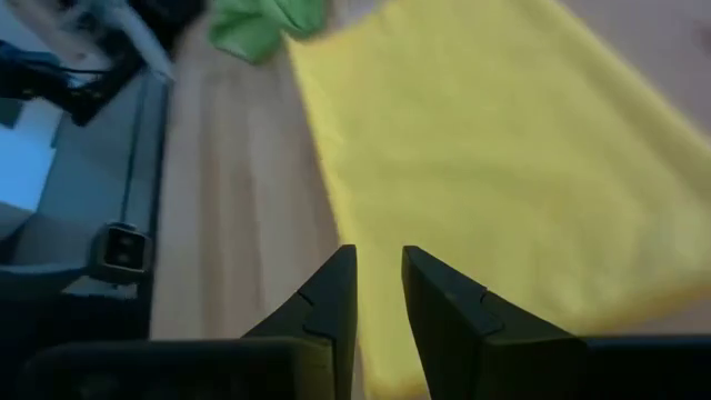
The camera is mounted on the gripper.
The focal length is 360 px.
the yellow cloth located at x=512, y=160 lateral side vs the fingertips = right
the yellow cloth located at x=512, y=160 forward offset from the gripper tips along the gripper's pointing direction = 10.9 cm
